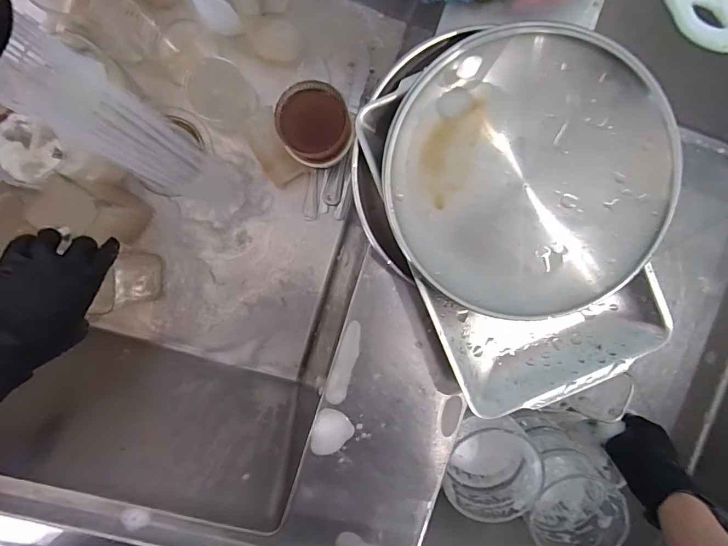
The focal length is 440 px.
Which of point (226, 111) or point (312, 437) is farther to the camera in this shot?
point (226, 111)

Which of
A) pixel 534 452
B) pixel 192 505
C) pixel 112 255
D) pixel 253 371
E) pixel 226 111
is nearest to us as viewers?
pixel 192 505

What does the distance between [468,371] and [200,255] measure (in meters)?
0.407

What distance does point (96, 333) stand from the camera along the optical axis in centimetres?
54.8

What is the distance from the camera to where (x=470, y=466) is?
1.421 ft

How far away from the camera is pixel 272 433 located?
17.34 inches

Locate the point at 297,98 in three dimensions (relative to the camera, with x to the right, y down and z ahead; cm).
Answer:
(-7.1, -18.7, 47.1)

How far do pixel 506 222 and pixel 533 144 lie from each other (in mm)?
49

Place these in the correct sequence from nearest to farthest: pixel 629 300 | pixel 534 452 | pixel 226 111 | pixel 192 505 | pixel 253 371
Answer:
pixel 629 300
pixel 192 505
pixel 534 452
pixel 226 111
pixel 253 371

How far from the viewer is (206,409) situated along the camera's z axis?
0.470 meters

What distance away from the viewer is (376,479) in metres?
0.313

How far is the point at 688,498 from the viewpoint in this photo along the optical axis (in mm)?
414

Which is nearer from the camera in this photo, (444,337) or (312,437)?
(444,337)

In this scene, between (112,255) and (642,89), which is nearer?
(642,89)

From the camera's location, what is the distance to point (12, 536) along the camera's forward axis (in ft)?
0.925

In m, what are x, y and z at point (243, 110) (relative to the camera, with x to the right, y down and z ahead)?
(-0.140, -0.190, 0.514)

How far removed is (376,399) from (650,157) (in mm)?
229

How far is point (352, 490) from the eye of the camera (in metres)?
0.314

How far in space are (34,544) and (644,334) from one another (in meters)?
0.415

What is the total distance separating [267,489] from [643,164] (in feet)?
1.151

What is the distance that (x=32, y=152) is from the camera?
0.464 m

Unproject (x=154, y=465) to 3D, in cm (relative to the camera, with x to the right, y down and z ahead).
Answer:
(-17.3, 15.8, 36.3)

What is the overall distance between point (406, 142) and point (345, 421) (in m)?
0.190
